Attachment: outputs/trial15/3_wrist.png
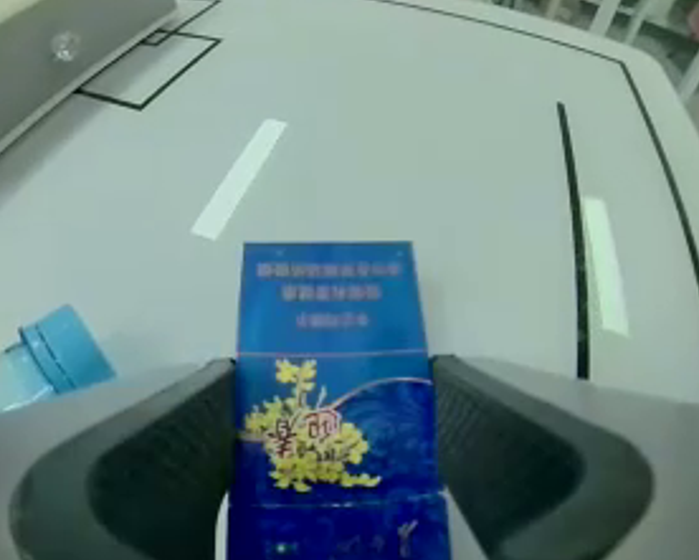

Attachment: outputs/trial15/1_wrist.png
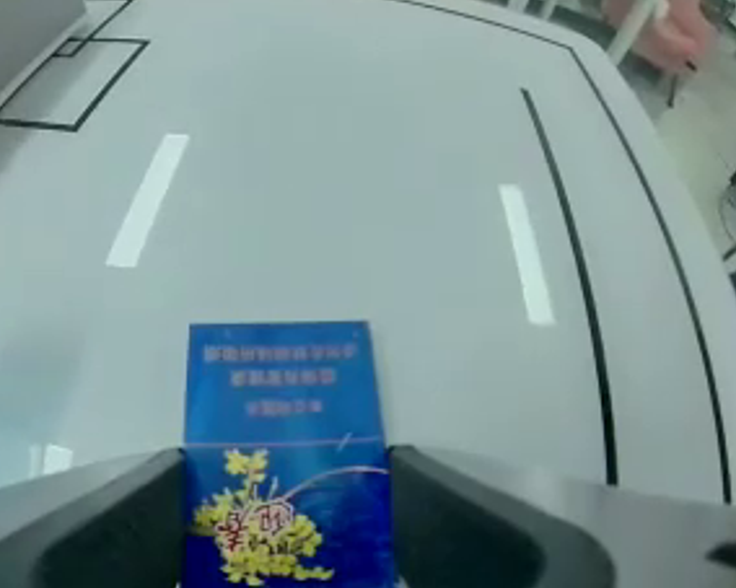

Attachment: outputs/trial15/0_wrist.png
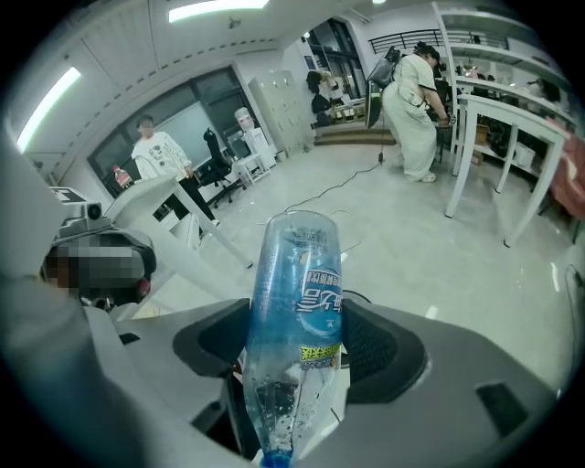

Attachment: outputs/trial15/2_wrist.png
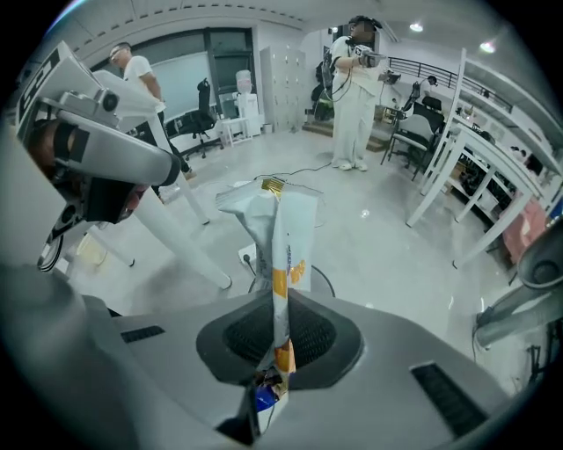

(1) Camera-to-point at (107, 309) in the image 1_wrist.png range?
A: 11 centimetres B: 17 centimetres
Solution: A
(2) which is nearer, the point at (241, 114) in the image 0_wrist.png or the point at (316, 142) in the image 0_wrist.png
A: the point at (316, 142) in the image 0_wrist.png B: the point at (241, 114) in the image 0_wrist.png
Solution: B
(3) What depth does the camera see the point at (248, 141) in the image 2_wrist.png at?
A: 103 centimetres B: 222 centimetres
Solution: B
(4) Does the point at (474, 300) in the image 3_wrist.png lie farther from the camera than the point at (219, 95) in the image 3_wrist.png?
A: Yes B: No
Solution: B
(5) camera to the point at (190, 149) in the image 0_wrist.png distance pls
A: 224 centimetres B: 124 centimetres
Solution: A
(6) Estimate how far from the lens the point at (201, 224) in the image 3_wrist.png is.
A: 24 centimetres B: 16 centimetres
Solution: B
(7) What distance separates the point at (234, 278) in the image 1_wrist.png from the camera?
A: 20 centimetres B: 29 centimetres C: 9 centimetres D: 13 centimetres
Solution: D
